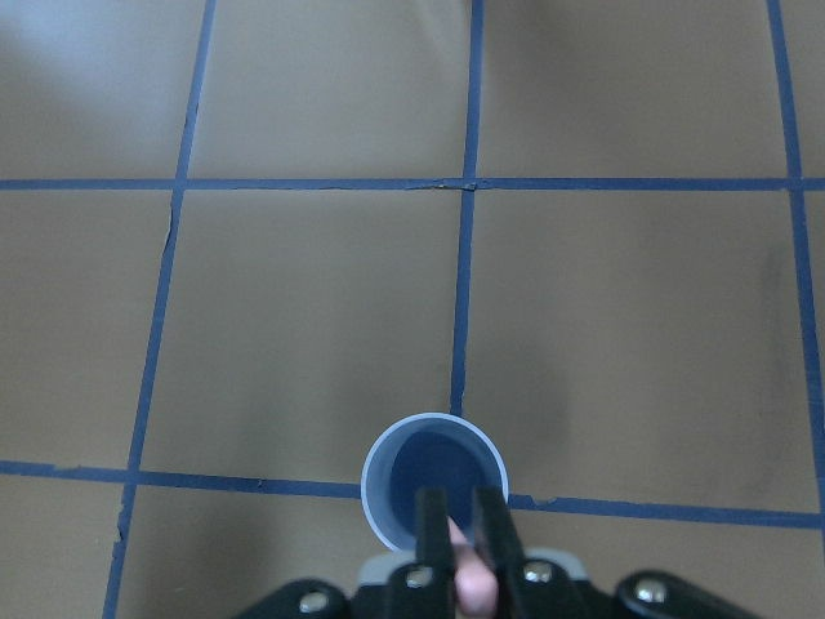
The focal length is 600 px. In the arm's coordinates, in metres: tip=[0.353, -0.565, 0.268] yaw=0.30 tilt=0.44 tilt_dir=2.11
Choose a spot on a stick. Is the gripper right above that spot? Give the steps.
Stick: at (475, 591)
Where the gripper would land: (479, 513)
Error right in the picture ≈ 0.004 m
Error up in the picture ≈ -0.013 m
Picture right, in the arm's axes = (cos(yaw), sin(yaw)) = (cos(0.30), sin(0.30)) = (0.955, 0.296)
Picture up, in the arm's axes = (-sin(yaw), cos(yaw)) = (-0.296, 0.955)
Move = error right × picture right + error up × picture up = 0.004 × (0.955, 0.296) + (-0.013) × (-0.296, 0.955) = (0.008, -0.011) m
Goal = tip + move = (0.353, -0.565) + (0.008, -0.011) = (0.361, -0.576) m
Distance to move = √(0.008² + (-0.011)²) = 0.014 m
Lined up (within 0.02 m)? 0.014 < 0.02, so yes
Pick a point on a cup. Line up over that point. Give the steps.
Cup: at (404, 480)
Where the gripper would land: (479, 513)
Error right in the picture ≈ -0.048 m
Error up in the picture ≈ 0.021 m
Picture right, in the arm's axes = (cos(yaw), sin(yaw)) = (cos(0.30), sin(0.30)) = (0.955, 0.296)
Picture up, in the arm's axes = (-sin(yaw), cos(yaw)) = (-0.296, 0.955)
Move = error right × picture right + error up × picture up = -0.048 × (0.955, 0.296) + 0.021 × (-0.296, 0.955) = (-0.052, 0.006) m
Goal = tip + move = (0.353, -0.565) + (-0.052, 0.006) = (0.301, -0.559) m
Distance to move = √((-0.052)² + 0.006²) = 0.052 m
Already lined up (within 0.02 m)? 0.052 ≥ 0.02, so no
